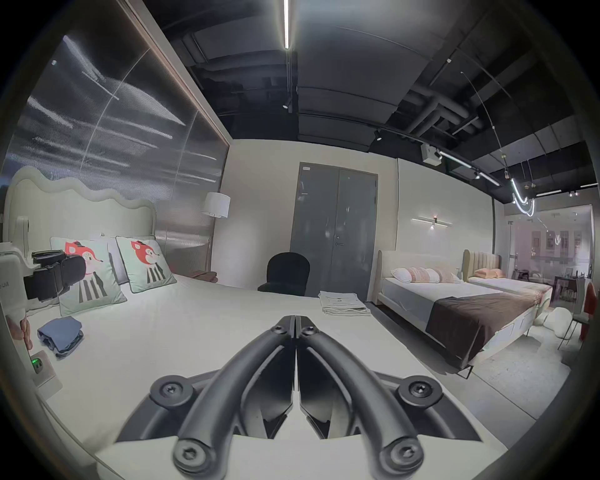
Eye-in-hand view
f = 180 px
(1) Camera distance of point (386, 300)?
a) 342 cm b) 116 cm c) 239 cm d) 167 cm
Solution: c
(2) please estimate depth for point (342, 225)
a) 1386 cm b) 292 cm c) 824 cm d) 490 cm
Solution: b
(3) What is the direct line distance between point (280, 150) and point (342, 225)?
a) 173 cm b) 93 cm
Solution: a
